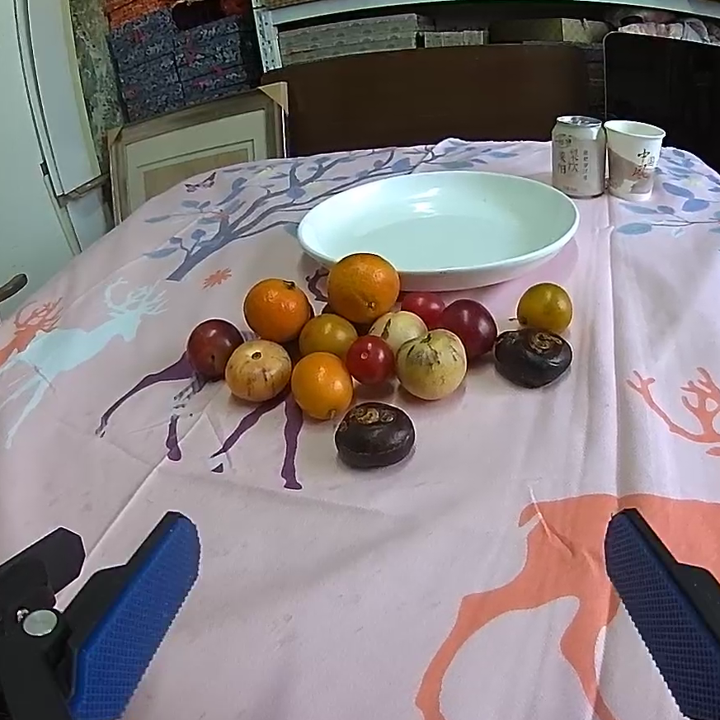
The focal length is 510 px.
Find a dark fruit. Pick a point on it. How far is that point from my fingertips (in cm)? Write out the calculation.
Where the fingertips would meet: at (408, 513), depth ≈ 12.9 cm
Dark fruit: at (375, 434), depth ≈ 25.8 cm
Forward = object depth - fingertip depth = 25.8 - 12.9 = 12.9 cm
Right of the fingertips ≈ -1.5 cm
Down from the fingertips ≈ -0.5 cm
Distance = √(forward² + right² + down²) = √(12.9² + (-1.5)² + (-0.5)²) = 13.0 cm
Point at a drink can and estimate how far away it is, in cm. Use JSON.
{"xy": [576, 135], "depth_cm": 50.3}
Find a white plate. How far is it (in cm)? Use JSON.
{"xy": [449, 228], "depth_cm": 48.3}
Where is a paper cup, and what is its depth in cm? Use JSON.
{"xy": [632, 143], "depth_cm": 47.8}
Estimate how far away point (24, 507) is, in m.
0.251
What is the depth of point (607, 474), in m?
0.239
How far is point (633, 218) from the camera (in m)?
0.475
